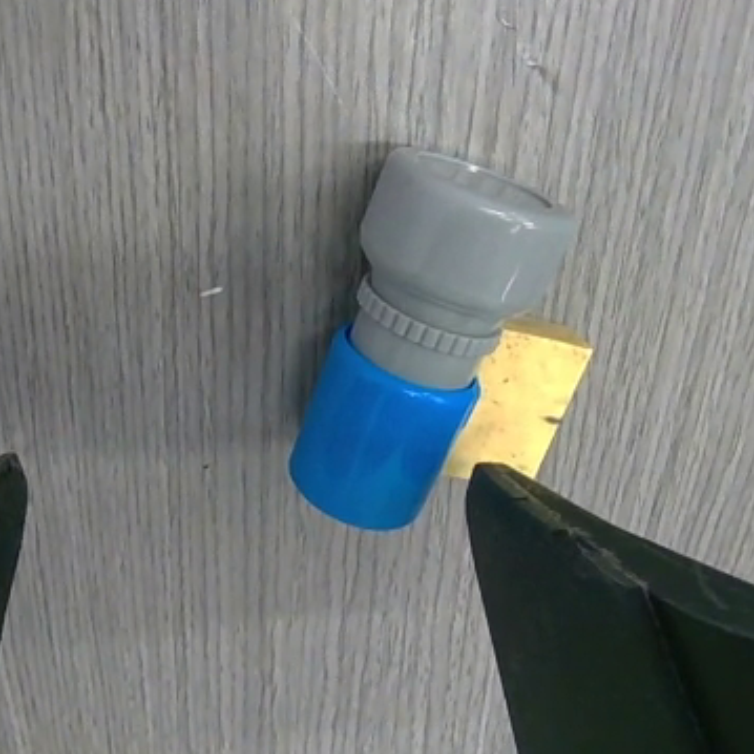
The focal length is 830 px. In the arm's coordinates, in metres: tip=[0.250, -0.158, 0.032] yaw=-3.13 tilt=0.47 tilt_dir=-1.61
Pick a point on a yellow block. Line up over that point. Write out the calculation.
Yellow block: pixel (530, 377)
Going straight down, the gripper lands at: (252, 422)
Offset right in the image ~ 0.052 m
Offset up in the image ~ 0.015 m
Image right, in the arm's axes = (cos(yaw), sin(yaw)) = (cos(-3.13), sin(-3.13)) = (-1.000, -0.012)
Image up, in the arm's axes = (-sin(yaw), cos(yaw)) = (0.012, -1.000)
Move = offset right * image right + offset up * image up = 0.052 * (-1.000, -0.012) + 0.015 * (0.012, -1.000) = (-0.052, -0.016) m
Goal = tip + move = (0.250, -0.158) + (-0.052, -0.016) = (0.198, -0.174) m
Length of the move = sqrt((-0.052)**2 + (-0.016)**2) = 0.054 m
Lined up to begin with (within 0.02 m)? 0.054 >= 0.02, so no
